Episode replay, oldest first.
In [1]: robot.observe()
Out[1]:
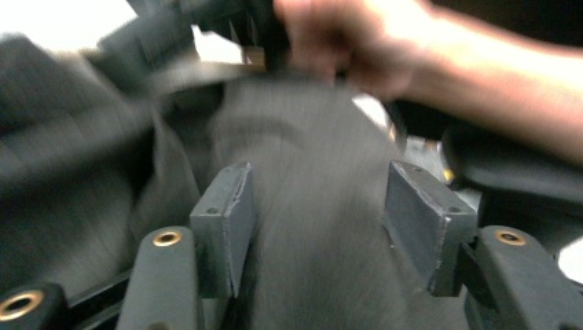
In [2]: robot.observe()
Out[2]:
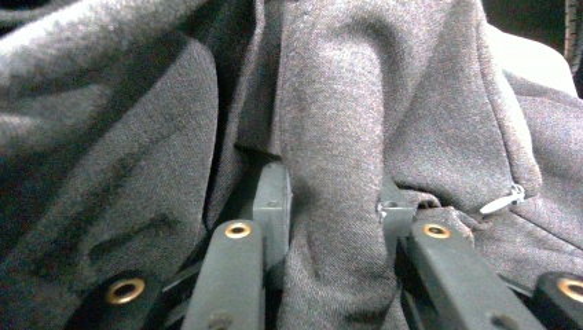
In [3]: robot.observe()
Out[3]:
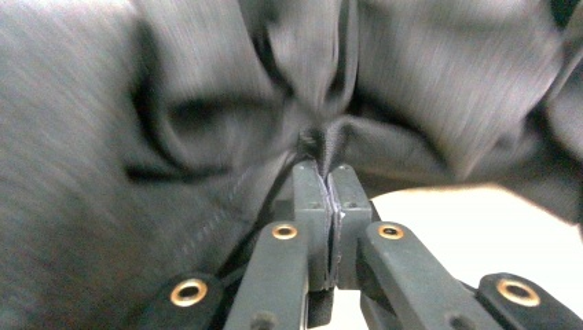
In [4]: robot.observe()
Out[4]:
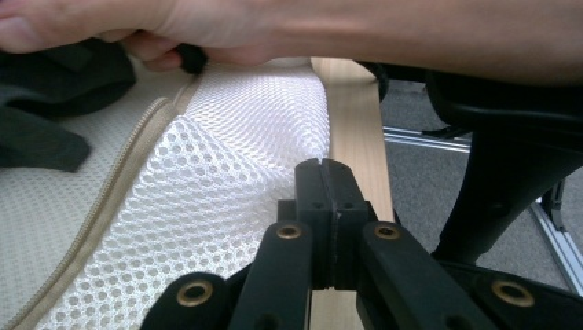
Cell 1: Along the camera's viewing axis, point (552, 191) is 21 cm out.
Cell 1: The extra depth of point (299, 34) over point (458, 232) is 10 cm.
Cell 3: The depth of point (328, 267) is 8 cm.
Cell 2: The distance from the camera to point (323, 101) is 8 cm.
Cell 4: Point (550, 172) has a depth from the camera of 26 cm.
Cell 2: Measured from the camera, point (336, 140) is 8 cm away.
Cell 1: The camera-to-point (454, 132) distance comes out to 26 cm.
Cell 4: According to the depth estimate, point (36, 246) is 13 cm from the camera.
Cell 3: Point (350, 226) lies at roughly 8 cm from the camera.
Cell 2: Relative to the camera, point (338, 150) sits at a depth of 8 cm.
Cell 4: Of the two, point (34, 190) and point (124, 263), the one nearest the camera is point (124, 263).
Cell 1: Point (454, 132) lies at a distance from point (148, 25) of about 25 cm.
